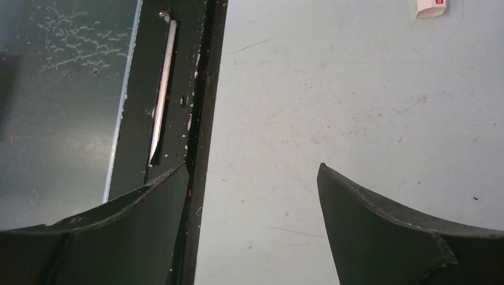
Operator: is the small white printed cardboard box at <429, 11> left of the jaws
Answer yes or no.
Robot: no
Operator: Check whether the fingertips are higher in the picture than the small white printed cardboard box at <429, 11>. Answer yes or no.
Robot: no
